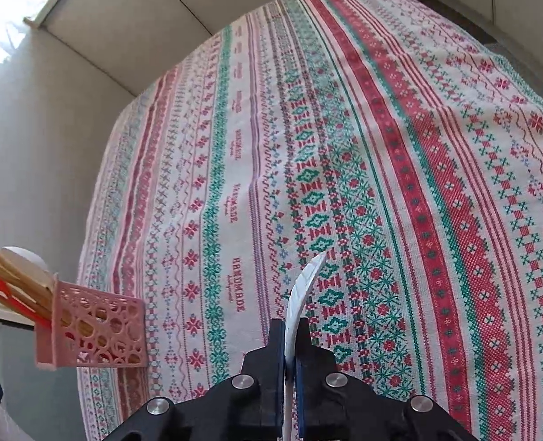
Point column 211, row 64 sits 15.0 inches from the camera.
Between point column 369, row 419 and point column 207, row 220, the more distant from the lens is point column 207, row 220.
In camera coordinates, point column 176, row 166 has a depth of 12.3 inches.
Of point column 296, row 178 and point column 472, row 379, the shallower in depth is point column 472, row 379.
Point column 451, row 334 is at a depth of 4.8 inches.
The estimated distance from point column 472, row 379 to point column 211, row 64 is 19.2 inches.
